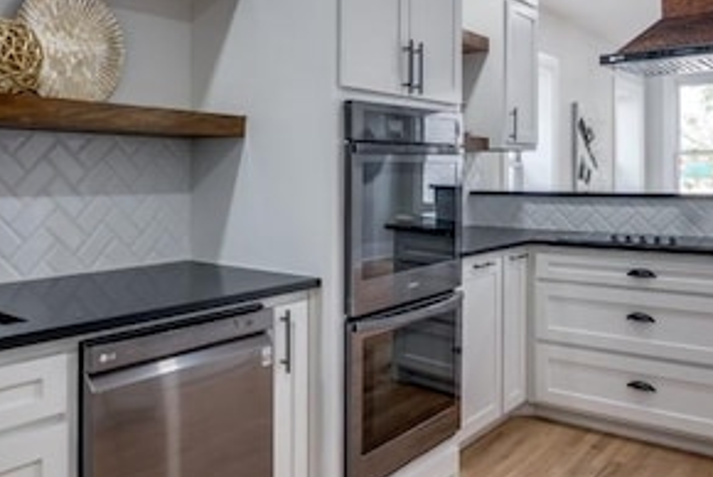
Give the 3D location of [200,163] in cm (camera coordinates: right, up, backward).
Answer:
(-60, 29, -268)

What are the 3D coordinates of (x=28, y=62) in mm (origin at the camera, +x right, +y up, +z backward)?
(-917, 490, -1910)

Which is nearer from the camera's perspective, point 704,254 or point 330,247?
point 330,247

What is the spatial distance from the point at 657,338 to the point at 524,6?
84.4 inches

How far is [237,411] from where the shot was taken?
79.3 inches

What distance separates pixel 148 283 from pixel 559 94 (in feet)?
15.0

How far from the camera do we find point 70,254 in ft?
7.62

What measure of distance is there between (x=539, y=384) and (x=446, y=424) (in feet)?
3.41

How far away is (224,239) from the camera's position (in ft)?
8.59

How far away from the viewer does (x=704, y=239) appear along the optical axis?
3.71 m

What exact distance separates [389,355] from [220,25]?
1.33m

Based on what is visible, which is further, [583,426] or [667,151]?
[667,151]

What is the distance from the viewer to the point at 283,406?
2236mm

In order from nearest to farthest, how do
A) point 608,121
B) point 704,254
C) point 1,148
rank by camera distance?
point 1,148 < point 704,254 < point 608,121

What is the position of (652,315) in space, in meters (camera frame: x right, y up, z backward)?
(1.30, -0.33, -3.42)

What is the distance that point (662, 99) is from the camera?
8.19m

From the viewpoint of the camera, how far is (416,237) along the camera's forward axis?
269 centimetres

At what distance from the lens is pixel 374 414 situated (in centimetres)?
253

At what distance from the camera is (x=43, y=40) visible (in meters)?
2.14

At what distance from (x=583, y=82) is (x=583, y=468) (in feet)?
13.5

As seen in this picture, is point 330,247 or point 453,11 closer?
point 330,247

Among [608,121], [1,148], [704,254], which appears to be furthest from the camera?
[608,121]

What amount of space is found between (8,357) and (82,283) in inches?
27.0
